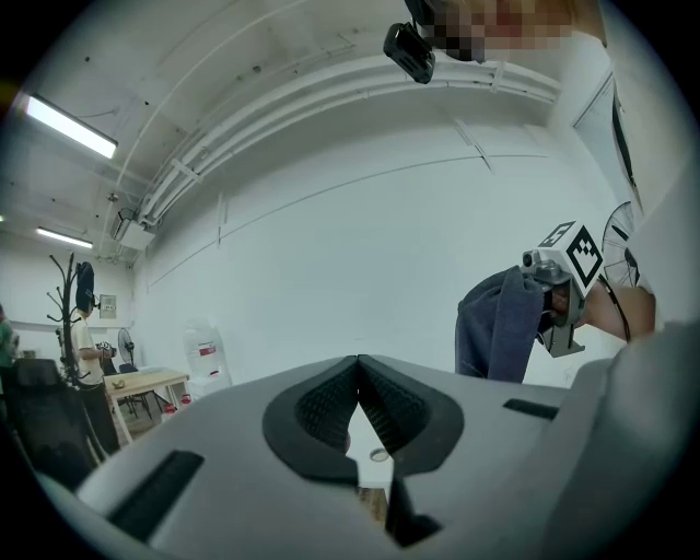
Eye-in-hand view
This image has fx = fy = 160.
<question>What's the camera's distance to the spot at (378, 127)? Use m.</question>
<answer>1.177 m</answer>
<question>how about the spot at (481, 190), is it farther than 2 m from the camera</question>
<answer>no</answer>
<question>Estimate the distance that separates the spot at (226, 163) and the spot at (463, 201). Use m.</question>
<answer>2.722 m</answer>
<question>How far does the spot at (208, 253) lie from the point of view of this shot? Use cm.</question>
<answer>140.6 cm</answer>
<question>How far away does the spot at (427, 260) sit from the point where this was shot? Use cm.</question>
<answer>92.2 cm</answer>
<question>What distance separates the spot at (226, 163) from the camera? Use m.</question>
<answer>1.617 m</answer>
